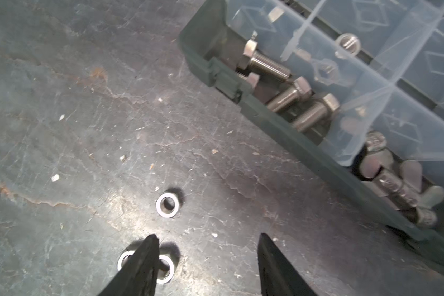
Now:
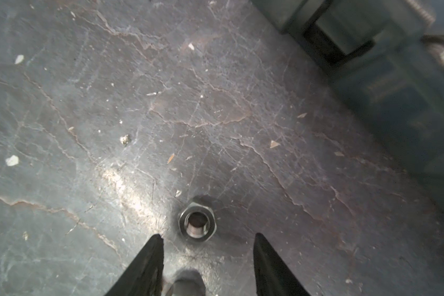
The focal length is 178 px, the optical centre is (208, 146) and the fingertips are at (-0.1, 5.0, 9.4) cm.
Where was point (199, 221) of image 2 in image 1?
[170, 205]
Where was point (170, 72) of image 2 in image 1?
[148, 115]
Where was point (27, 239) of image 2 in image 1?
[62, 228]
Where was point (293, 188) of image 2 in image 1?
[229, 178]
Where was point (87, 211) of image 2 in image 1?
[100, 206]
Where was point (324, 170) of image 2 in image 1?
[248, 164]
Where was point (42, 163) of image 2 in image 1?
[73, 177]
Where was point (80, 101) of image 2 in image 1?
[96, 137]
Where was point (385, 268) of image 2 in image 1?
[299, 228]
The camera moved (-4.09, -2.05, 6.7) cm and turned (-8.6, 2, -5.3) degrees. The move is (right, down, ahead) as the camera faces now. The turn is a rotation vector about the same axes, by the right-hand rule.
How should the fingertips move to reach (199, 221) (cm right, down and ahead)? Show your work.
In image 1: (170, 205)
Lens distortion: small
Without the rotation = (170, 205) rotated by (8.6, -2, 5.3) degrees = (161, 173)
Parallax in y = 173 - 221 = -48 px
Pixels from centre = 173 - 146 = 27 px
Depth = (focal length · move down - pixels from centre · move ahead) / parallax = (178 · (-2.05) - 27 · 6.7) / (-48) = (-364.9 - 180.9) / (-48) = -545.8 / (-48) = 11.4 cm
Right of the camera ≈ -0.6 cm
Down from the camera ≈ 4.5 cm
From the fingertips = (right, down, depth) - fingertips = (-0.6, 4.5, 11.4) - (-0.1, 5.0, 9.4) = (-0.5, -0.5, 2.0) cm
Between the fingers? no
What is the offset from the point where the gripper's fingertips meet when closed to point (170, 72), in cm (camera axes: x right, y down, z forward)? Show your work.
In image 1: (148, 115)
Lens distortion: small
Without the rotation = (148, 115) rotated by (8.6, -2, 5.3) degrees = (143, 80)
Parallax in x = 143 - 170 = -27 px
Pixels from centre = 143 - 208 = -65 px
Depth = (focal length · move right - pixels from centre · move ahead) / parallax = (178 · (-4.09) - (-65) · 6.7) / (-27) = (-728.02 - (-435.5)) / (-27) = -292.52 / (-27) = 10.8 cm
Right of the camera ≈ -2.3 cm
Down from the camera ≈ -4.2 cm
From the fingertips = (right, down, depth) - fingertips = (-2.3, -4.2, 10.8) - (-0.1, 5.0, 9.4) = (-2.2, -9.2, 1.4) cm
Between the fingers? no
